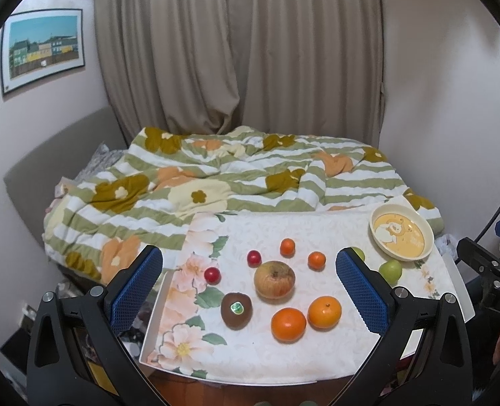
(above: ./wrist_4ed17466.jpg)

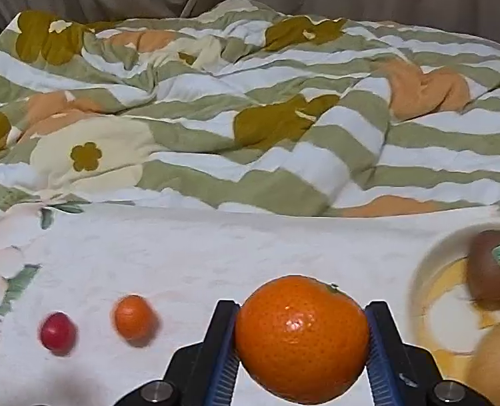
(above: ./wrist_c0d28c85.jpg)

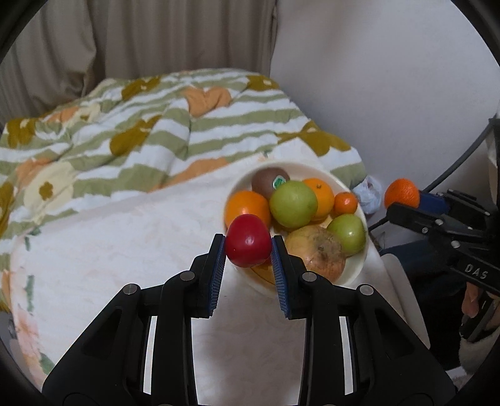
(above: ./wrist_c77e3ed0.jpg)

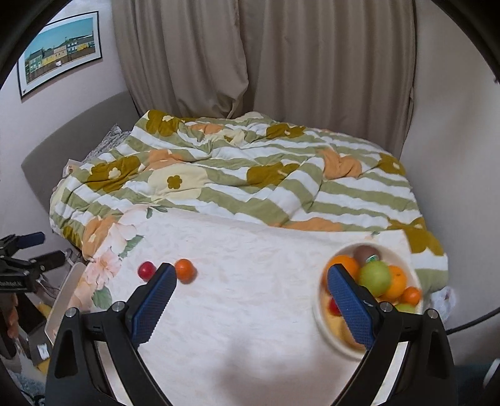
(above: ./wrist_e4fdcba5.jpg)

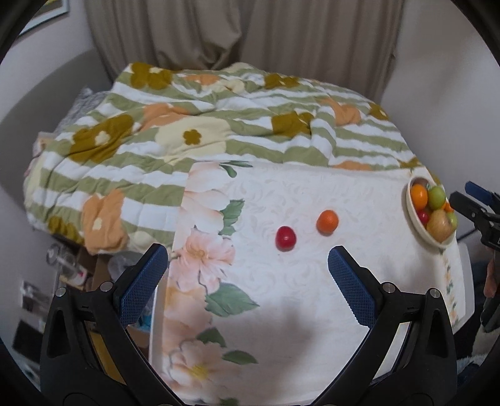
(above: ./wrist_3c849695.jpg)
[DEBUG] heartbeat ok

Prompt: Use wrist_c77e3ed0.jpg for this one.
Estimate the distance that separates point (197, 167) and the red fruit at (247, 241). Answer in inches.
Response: About 16.3 in, straight-line.

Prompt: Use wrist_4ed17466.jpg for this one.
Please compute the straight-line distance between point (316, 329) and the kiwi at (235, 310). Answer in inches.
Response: approx 5.7 in

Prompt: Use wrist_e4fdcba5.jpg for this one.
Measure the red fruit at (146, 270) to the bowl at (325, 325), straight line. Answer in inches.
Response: Roughly 11.4 in in a straight line.

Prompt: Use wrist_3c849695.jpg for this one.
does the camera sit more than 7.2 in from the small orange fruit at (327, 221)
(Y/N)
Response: Y.

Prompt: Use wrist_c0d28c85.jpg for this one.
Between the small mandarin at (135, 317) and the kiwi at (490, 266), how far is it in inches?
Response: About 10.8 in.

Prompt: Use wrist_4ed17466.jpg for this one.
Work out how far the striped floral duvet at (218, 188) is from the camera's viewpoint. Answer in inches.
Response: 35.3 in from the camera.

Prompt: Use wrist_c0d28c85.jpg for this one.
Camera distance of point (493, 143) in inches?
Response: Estimated at 27.7 in.

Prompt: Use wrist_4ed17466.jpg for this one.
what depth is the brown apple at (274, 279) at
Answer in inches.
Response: Maybe 12.7 in.

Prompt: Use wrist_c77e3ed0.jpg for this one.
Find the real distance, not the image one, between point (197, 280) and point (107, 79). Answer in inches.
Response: The distance is about 52.2 in.

